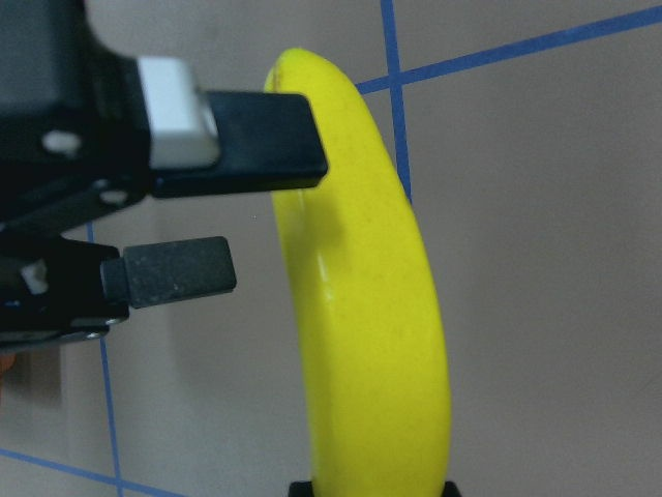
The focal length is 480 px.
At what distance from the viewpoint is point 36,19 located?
0.083m

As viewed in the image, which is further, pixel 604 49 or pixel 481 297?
pixel 481 297

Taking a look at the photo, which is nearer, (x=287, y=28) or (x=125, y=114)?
(x=125, y=114)

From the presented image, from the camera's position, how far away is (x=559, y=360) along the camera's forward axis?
0.345 meters

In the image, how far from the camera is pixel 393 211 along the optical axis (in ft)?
0.416

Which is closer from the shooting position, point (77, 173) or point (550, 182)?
point (77, 173)

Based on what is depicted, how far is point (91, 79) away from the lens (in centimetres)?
8.5

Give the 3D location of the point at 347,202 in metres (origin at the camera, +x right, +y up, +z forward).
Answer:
(0.004, 0.011, 0.123)

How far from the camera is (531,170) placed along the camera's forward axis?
0.345 metres

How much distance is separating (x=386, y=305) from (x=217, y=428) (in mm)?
461

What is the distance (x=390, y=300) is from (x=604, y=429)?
302 mm

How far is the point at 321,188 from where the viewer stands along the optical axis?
122 mm

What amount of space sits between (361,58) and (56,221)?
343mm

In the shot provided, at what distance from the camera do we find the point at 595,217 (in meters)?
0.327

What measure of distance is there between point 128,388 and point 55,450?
0.676 feet

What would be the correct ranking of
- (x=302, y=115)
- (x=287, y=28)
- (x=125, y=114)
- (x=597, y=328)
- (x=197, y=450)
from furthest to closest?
(x=197, y=450) → (x=287, y=28) → (x=597, y=328) → (x=302, y=115) → (x=125, y=114)

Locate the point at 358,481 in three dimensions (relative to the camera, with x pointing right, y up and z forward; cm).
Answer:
(0.7, -5.7, 11.5)

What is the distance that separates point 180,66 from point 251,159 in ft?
0.080

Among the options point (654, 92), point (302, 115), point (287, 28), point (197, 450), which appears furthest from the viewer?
point (197, 450)

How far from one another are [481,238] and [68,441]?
0.626 m

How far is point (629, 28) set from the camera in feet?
1.014

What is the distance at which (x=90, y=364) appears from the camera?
62.1 cm

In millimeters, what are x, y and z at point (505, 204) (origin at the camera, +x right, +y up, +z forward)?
(130, 32, 356)
